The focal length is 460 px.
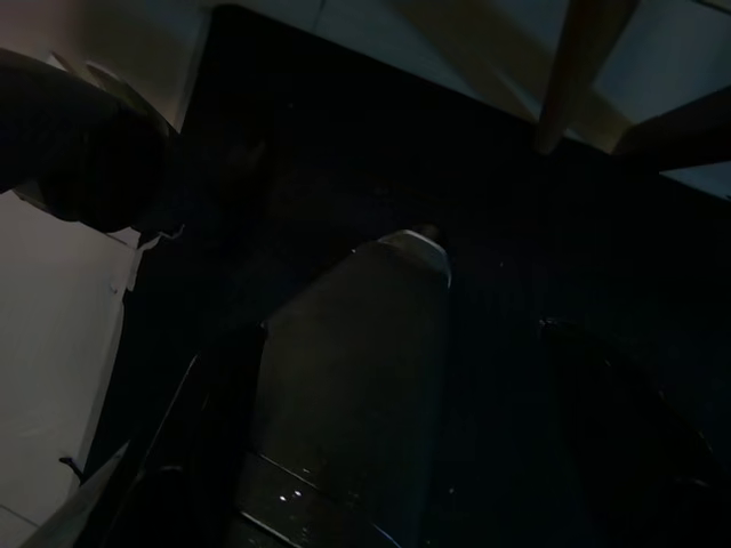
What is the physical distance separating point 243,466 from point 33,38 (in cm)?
79.4

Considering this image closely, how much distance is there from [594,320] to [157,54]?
658 mm

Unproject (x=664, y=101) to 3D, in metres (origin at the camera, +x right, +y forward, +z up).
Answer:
(0.331, 0.515, 0.183)

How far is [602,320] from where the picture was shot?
565mm

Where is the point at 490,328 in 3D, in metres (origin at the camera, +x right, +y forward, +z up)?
(0.156, 0.583, -0.078)

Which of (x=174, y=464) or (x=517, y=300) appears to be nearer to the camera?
(x=174, y=464)

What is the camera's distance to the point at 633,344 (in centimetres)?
56.4

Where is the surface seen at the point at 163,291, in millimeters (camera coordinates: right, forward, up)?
(-284, 649, -36)

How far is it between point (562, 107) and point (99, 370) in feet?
2.284

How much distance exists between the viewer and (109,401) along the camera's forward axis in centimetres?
68.7

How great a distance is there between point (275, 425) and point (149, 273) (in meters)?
0.618

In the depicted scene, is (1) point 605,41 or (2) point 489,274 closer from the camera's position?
(1) point 605,41

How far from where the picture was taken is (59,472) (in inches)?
28.30

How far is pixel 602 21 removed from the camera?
282 mm

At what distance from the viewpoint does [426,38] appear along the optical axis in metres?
0.556

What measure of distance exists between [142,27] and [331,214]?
14.03 inches

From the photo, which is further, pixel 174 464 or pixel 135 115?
pixel 135 115

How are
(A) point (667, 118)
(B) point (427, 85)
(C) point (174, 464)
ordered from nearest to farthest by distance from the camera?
(C) point (174, 464) → (A) point (667, 118) → (B) point (427, 85)

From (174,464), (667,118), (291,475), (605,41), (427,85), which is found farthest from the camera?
(427,85)

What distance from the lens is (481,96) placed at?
0.552m

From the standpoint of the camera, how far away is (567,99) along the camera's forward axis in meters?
0.389

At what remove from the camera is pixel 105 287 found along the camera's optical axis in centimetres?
66.8

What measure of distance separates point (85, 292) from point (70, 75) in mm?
478
